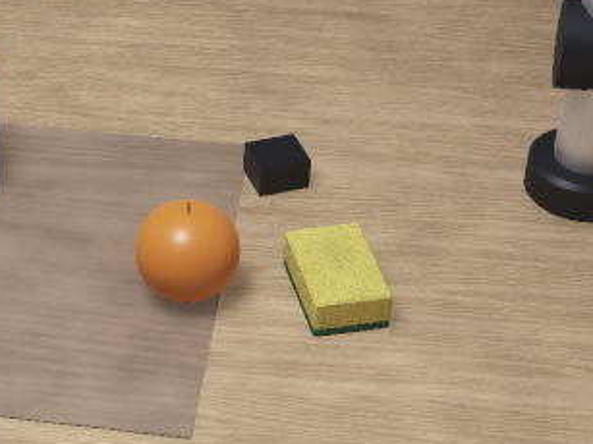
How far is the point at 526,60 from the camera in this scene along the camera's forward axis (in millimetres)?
1573

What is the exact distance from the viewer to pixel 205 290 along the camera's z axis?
4.109 feet

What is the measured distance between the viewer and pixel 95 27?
1.584m

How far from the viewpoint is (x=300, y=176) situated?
1.394 m

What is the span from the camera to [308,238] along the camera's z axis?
1302 millimetres

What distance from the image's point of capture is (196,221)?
1246mm

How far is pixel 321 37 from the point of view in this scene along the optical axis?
62.52 inches
